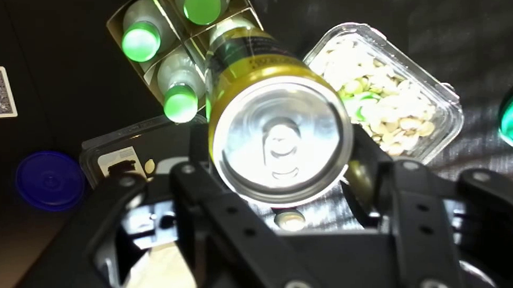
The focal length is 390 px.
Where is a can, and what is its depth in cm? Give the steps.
Position in the image: (280, 128)
Edge pixels: (209, 120), (346, 112)
Apparent span = √((346 - 209)² + (120 - 112)²) = 137 px
Physical span ≈ 5.3 cm
Depth = focal length × physical span / apparent span = 390 × 5.3 / 137 = 15.1 cm
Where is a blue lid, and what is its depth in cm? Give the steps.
Position in the image: (50, 179)
Edge pixels: (16, 176), (84, 185)
Apparent span = √((84 - 16)² + (185 - 176)²) = 69 px
Physical span ≈ 8.9 cm
Depth = focal length × physical span / apparent span = 390 × 8.9 / 69 = 50.3 cm
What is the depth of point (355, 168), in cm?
14.8
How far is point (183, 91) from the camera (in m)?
0.292
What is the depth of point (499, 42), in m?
0.441
